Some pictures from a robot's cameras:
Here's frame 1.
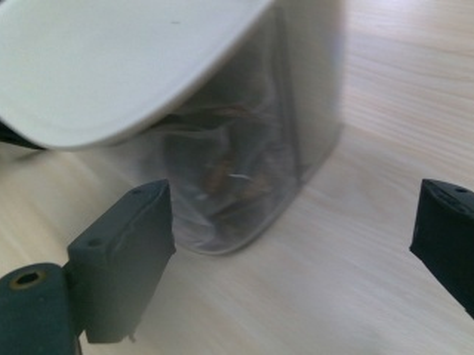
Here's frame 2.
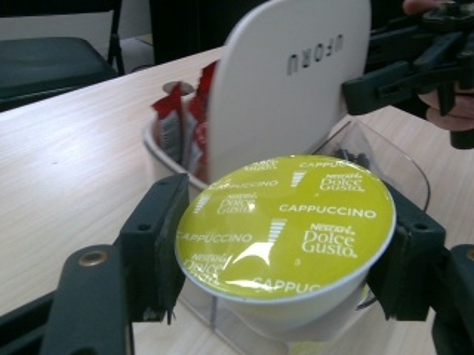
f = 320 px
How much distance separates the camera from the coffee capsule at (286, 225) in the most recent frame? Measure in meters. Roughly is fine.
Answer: 0.07 meters.
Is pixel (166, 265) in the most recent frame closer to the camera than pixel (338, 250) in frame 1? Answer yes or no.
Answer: Yes.
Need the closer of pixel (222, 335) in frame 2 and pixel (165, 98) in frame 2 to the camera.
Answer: Pixel (165, 98) in frame 2.
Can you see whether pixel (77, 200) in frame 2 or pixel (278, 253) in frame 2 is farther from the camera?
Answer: Pixel (77, 200) in frame 2.
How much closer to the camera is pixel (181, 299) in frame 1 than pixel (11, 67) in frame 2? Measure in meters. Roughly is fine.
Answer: 0.79 meters.
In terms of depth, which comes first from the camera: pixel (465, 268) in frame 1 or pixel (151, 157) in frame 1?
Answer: Pixel (465, 268) in frame 1.
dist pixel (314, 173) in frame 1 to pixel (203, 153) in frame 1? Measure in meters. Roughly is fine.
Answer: 0.10 meters.
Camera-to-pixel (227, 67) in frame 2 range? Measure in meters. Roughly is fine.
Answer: 0.12 meters.
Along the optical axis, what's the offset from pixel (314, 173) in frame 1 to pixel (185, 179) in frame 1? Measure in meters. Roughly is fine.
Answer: -0.07 meters.
